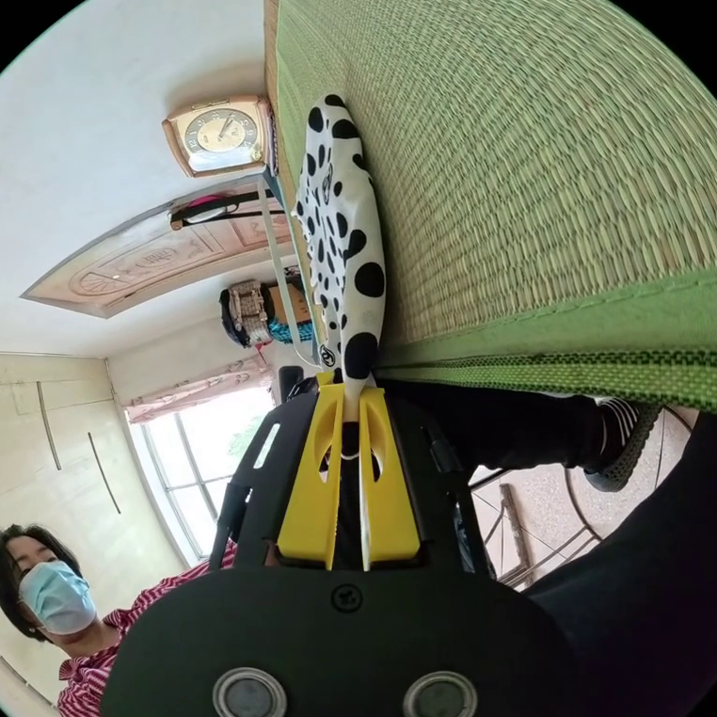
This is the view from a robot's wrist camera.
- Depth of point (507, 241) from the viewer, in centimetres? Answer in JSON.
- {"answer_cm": 9.0}
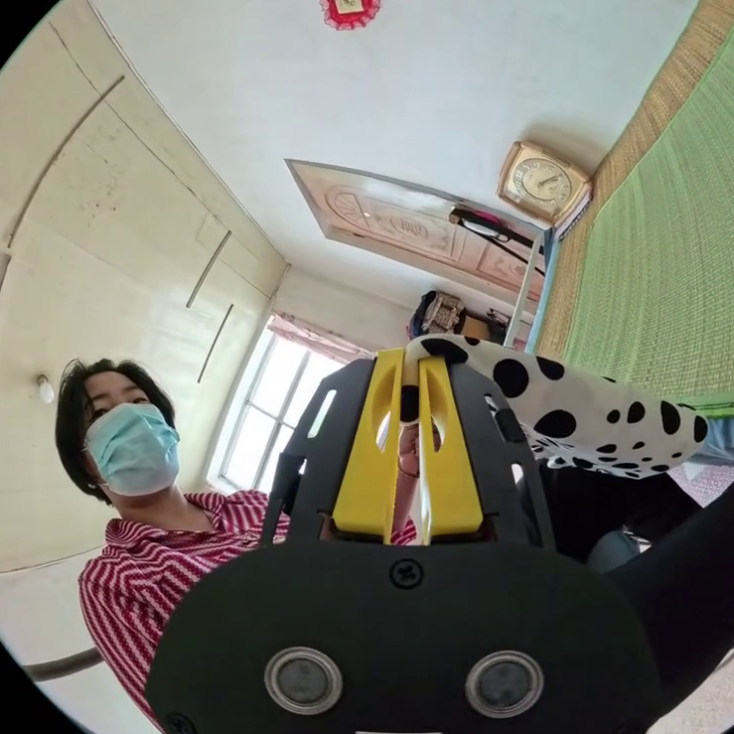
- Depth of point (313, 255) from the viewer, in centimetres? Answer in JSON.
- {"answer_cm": 327.3}
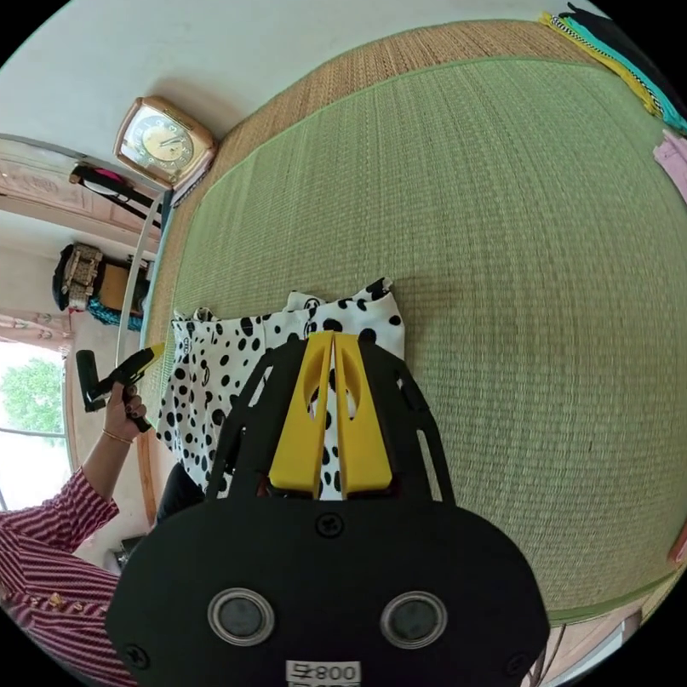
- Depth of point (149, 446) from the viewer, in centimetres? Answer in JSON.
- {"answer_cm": 244.4}
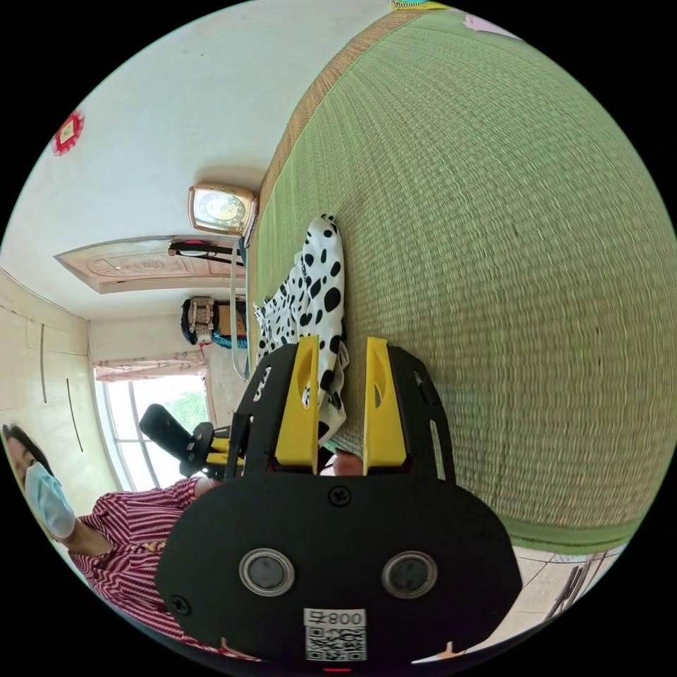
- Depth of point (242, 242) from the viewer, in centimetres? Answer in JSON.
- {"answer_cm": 114.2}
